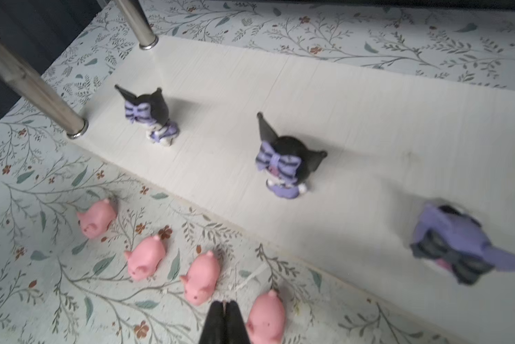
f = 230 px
For a two-finger grasp, how wide is the pig at [199, 280]? Roughly is fine. 3 cm
Can you tell me which is farther away, the pale toy at [144, 259] or the paler purple figurine at [449, 240]? the pale toy
Give the depth of the pig at [199, 280] relative to the camera. Roughly is fine. 22 cm
